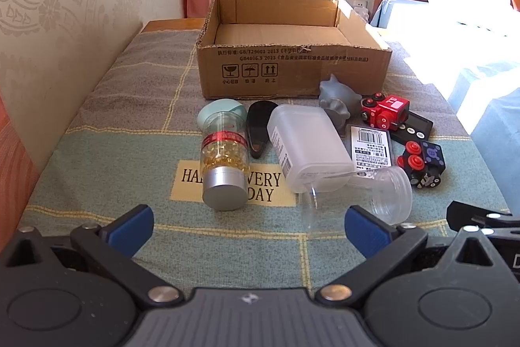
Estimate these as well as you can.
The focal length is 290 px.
The span of the silver cap located at (225,189) from edge to edge is 4 cm.
The silver cap located at (225,189) and the cardboard box located at (258,47) sit about 18 cm from each other.
For the cardboard box versus the silver cap located at (225,189), closer to the camera is the silver cap.
